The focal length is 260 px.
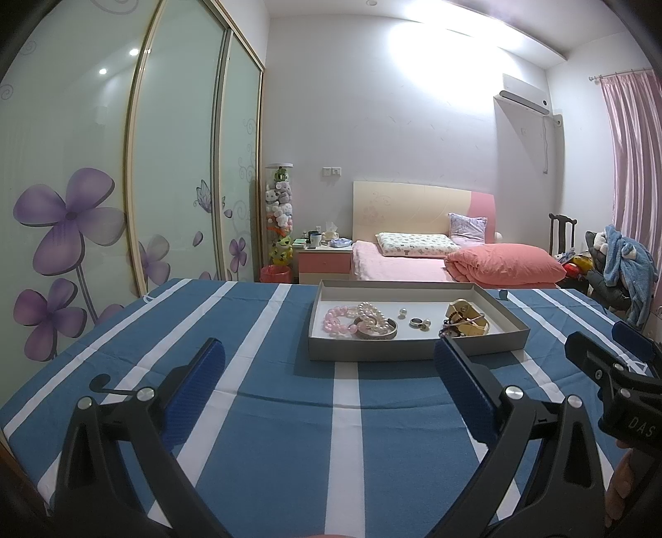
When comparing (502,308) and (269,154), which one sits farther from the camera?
(269,154)

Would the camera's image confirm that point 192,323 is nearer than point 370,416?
No

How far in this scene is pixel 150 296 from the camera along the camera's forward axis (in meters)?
0.461

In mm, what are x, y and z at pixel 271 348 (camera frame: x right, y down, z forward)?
(-80, 107, 328)

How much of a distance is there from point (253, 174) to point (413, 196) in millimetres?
1492

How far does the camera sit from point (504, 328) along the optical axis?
351 mm

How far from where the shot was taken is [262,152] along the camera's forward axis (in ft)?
7.213

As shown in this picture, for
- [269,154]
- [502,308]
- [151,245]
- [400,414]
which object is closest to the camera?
[400,414]

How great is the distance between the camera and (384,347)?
11.55 inches

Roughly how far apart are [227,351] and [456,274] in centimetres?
150.8

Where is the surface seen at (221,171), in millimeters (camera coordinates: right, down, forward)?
(-712, -645, 1466)

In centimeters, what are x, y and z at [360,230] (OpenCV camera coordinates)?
(27.6, -35.8, 230.1)

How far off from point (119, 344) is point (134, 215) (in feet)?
2.194

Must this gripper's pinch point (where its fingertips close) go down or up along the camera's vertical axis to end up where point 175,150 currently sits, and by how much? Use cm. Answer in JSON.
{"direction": "up", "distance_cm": 62.8}

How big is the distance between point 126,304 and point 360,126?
227.7cm

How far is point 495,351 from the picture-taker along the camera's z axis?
292mm

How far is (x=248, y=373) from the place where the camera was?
0.896ft

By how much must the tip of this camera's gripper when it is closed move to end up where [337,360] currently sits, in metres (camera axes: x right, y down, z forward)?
(0.009, 0.078, 0.173)

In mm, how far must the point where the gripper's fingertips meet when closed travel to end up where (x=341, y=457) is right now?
131

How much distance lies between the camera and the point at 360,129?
2.112m

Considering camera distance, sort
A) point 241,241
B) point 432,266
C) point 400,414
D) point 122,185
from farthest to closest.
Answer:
point 241,241
point 432,266
point 122,185
point 400,414

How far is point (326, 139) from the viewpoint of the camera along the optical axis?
2152 mm

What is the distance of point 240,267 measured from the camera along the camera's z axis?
193.8 cm

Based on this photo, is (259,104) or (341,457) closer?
(341,457)

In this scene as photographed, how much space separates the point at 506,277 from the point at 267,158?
7.175 feet

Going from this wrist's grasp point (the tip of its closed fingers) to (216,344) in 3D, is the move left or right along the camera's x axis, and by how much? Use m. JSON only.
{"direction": "left", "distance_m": 0.048}

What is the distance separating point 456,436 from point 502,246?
1499 millimetres
